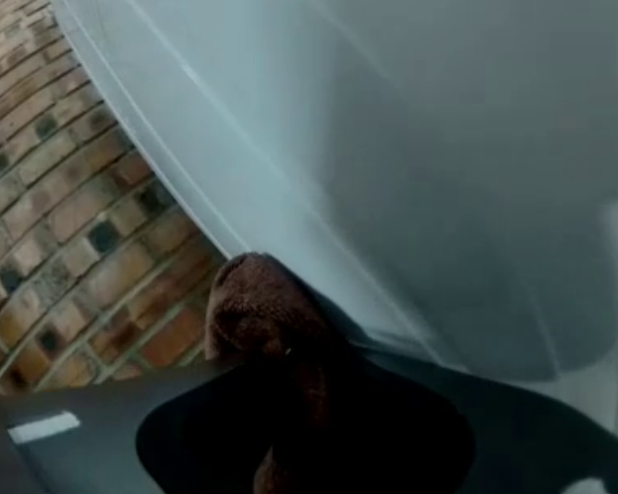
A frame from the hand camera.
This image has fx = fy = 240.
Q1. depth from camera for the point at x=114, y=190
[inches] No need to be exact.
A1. 12in

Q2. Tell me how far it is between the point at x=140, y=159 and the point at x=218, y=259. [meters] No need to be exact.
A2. 0.20m

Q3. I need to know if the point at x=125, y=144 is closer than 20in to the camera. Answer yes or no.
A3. Yes

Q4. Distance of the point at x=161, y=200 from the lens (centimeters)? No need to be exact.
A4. 33cm

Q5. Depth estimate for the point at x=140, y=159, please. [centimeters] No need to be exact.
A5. 32cm

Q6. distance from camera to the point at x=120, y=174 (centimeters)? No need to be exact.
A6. 31cm

